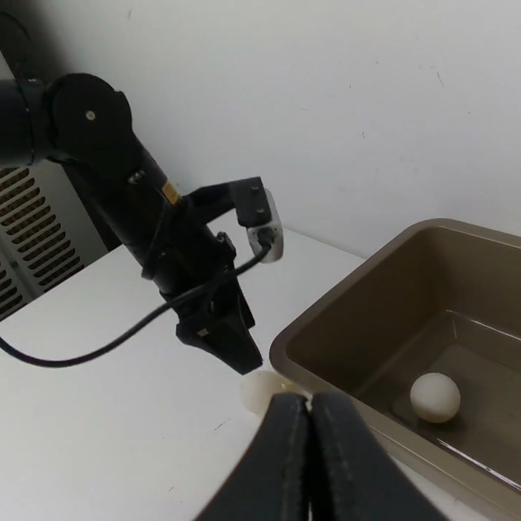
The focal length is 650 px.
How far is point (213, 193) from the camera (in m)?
0.50
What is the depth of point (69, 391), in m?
0.71
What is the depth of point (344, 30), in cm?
59.4
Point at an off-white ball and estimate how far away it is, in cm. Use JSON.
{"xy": [434, 393], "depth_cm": 53.8}
